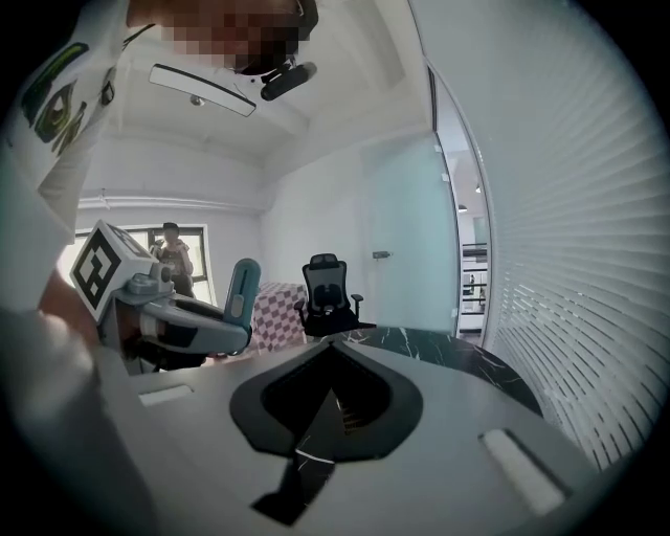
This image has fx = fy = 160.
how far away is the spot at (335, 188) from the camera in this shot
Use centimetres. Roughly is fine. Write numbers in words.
one hundred ninety-eight centimetres
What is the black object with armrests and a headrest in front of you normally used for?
Sitting on
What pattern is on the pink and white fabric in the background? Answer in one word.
Checkered
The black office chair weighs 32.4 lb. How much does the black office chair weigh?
The black office chair weighs 32.4 lb.
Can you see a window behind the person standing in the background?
Yes, there is a window.
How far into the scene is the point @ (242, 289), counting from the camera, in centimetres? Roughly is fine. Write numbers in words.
fifteen centimetres
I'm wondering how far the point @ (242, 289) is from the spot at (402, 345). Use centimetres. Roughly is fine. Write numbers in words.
sixty centimetres
